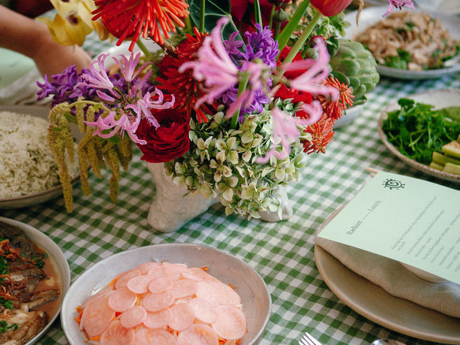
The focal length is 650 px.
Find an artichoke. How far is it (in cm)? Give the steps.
Position in the image: (355, 68)
Opposite edges: (342, 39), (365, 102)
Size in pixels = √((365 - 342)² + (102 - 39)²) = 67 px
True size ≈ 9.3 cm
Depth = focal length · true size / size in pixels = 650 · 9.3 / 67 = 90.2 cm
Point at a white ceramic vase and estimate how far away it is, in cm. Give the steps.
Position in the image: (189, 204)
Opposite edges: (153, 201), (292, 212)
Size in pixels = √((292 - 153)² + (212 - 201)²) = 139 px
True size ≈ 19.8 cm
Depth = focal length · true size / size in pixels = 650 · 19.8 / 139 = 92.6 cm
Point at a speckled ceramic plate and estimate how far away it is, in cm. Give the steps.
Position in the image: (189, 258)
Opposite edges: (66, 294), (266, 287)
Size in pixels = √((266 - 66)² + (294 - 287)²) = 200 px
True size ≈ 25.5 cm
Depth = focal length · true size / size in pixels = 650 · 25.5 / 200 = 82.9 cm
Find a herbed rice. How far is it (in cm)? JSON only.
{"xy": [0, 158], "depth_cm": 95.7}
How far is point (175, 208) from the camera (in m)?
0.925
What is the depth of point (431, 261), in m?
0.777
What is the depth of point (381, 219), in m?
0.845
